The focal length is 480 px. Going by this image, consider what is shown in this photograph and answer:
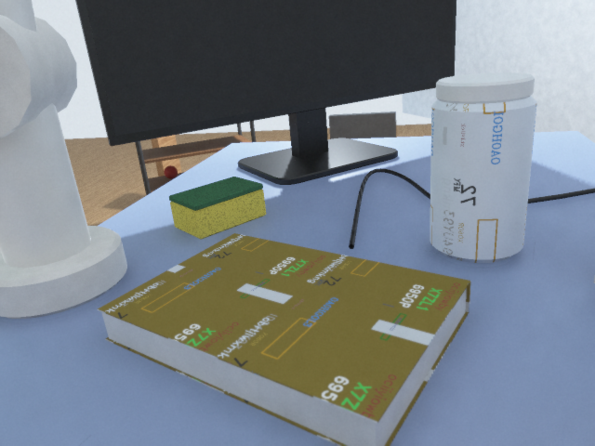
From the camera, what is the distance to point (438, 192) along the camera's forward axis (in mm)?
399

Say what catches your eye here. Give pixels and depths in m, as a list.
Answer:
- book (297, 333): 0.285 m
- jar (481, 164): 0.365 m
- monitor (263, 69): 0.674 m
- sponge (218, 206): 0.506 m

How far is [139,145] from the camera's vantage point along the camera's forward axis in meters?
2.126

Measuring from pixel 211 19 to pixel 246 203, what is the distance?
0.264m

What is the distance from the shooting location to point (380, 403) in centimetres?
22.6

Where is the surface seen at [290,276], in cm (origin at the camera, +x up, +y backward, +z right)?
(-4.0, -35.3, -0.5)

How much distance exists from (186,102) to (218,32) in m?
0.100

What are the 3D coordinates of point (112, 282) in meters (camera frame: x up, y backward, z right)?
(-0.052, -0.412, -0.160)

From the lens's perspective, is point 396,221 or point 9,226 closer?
point 9,226

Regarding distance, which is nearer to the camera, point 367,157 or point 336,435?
point 336,435

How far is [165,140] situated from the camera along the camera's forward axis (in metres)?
2.786

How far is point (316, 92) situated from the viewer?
2.390 feet

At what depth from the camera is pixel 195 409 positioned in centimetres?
26.9

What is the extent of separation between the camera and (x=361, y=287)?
1.079 ft

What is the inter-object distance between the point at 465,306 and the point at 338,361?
0.397 feet

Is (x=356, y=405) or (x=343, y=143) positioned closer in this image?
(x=356, y=405)

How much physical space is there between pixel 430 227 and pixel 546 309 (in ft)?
0.407

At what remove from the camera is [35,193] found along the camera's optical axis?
0.372m
